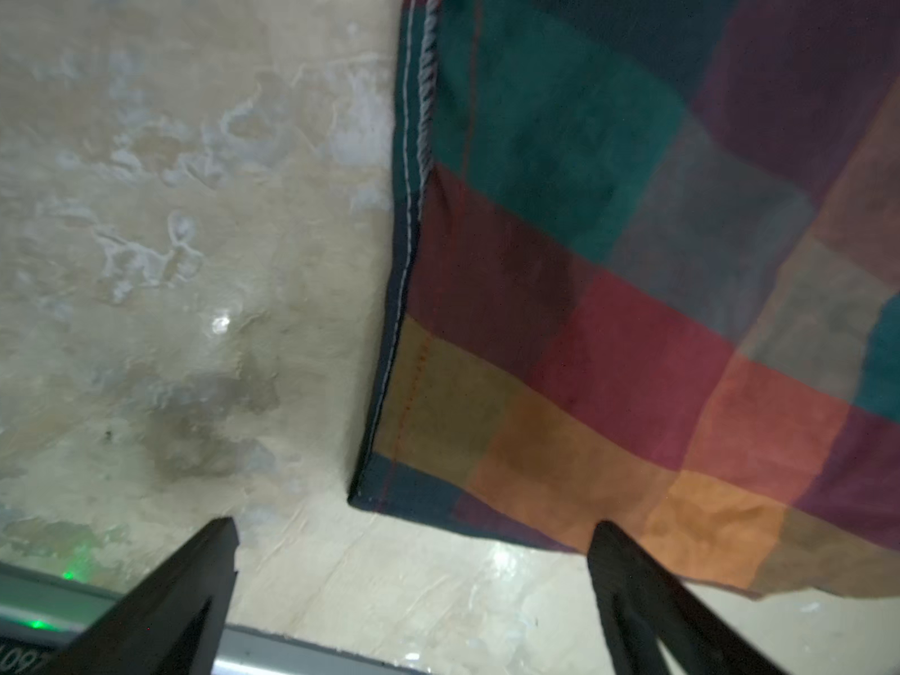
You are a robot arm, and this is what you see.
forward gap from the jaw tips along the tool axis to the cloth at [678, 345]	0.9 in
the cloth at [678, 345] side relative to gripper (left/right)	Right
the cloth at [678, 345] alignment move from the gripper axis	Right by 2.7 in, up by 1.6 in
